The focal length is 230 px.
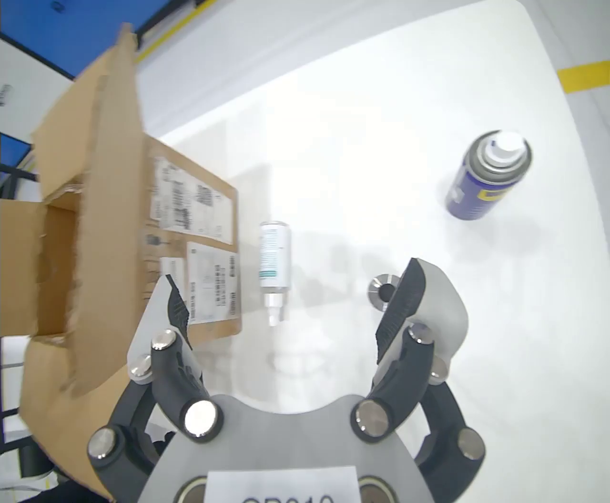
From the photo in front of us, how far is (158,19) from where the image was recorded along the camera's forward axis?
1.791 m

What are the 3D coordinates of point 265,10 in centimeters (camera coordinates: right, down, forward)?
(-21.0, -151.0, 137.7)

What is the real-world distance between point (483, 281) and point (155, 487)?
0.286 meters

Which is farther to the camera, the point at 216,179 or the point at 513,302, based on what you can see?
the point at 216,179

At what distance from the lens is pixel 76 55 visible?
6.013 feet

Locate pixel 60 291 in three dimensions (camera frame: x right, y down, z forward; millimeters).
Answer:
(-419, 79, 385)

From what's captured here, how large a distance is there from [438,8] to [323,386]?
151.1cm

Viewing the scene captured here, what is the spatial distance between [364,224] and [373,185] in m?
0.051

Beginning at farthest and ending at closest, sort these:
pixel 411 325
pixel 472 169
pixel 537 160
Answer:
pixel 537 160
pixel 472 169
pixel 411 325

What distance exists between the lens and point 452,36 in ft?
0.875

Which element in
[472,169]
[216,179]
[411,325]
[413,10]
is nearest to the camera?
[411,325]

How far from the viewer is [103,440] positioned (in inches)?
2.37

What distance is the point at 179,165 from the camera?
27.5 cm

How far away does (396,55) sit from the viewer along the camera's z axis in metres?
0.295

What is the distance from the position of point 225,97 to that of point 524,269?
64.72 inches

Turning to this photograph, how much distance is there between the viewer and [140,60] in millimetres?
1963

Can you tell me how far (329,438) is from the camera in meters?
0.051

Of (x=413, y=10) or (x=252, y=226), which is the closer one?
(x=252, y=226)

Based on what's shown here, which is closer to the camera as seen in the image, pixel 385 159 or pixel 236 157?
pixel 385 159

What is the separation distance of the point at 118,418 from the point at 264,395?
28.9 centimetres

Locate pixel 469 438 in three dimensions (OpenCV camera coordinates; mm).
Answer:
(50, 56, 62)

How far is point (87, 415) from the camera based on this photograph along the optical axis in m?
0.196

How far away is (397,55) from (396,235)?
249 mm
